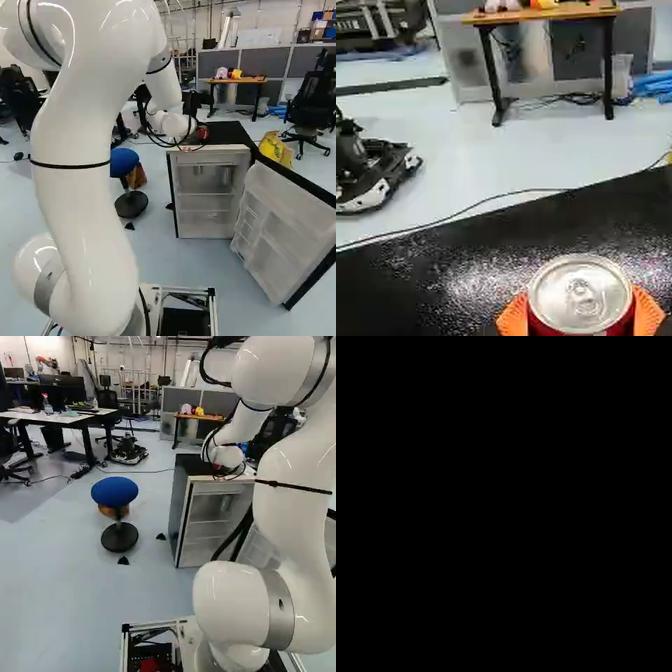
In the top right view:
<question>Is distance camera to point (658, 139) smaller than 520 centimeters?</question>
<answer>yes</answer>
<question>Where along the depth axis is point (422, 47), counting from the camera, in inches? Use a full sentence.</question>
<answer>Along the camera's viewing axis, point (422, 47) is 218.6 inches out.</answer>
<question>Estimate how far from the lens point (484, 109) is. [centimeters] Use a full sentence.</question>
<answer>Measured from the camera, point (484, 109) is 319.4 centimeters away.</answer>
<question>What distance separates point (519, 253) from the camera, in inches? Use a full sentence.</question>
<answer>Point (519, 253) appears at a camera distance of 13.9 inches.</answer>
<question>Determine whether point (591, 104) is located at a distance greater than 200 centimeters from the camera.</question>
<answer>yes</answer>
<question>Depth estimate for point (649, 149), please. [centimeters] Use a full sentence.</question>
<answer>In camera coordinates, point (649, 149) has a depth of 214.1 centimeters.</answer>
